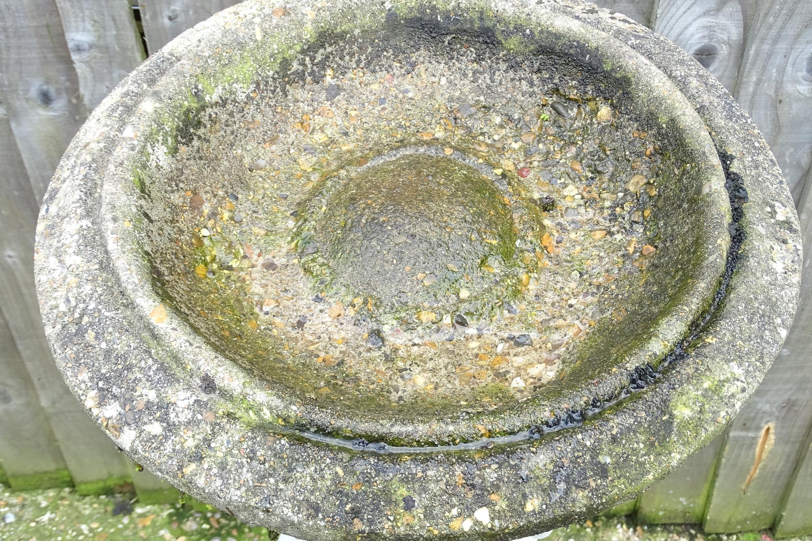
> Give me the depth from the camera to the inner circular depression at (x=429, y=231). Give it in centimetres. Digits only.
56.0
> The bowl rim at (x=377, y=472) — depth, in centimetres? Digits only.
44.8
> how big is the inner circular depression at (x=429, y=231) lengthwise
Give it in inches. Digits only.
13.4
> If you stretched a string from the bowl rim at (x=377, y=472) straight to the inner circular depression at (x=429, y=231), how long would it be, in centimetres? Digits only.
16.2
